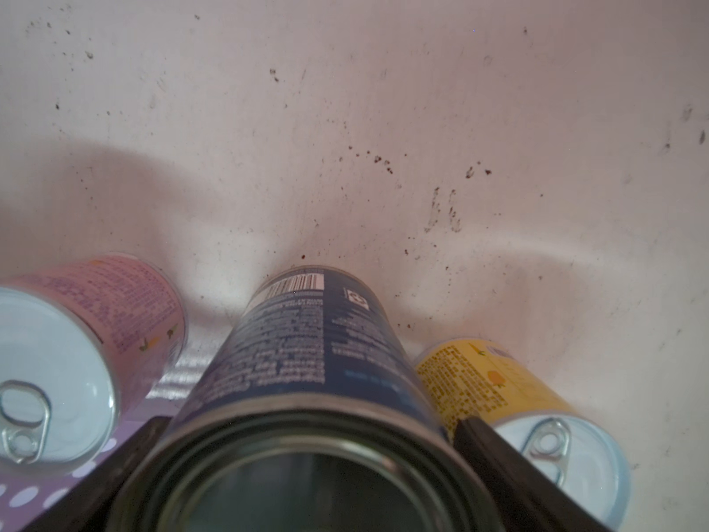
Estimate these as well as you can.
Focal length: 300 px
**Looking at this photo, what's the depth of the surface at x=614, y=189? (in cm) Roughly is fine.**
17 centimetres

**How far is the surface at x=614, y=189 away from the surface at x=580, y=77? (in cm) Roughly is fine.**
5 centimetres

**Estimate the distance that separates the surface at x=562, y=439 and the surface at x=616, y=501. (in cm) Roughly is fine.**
4 centimetres

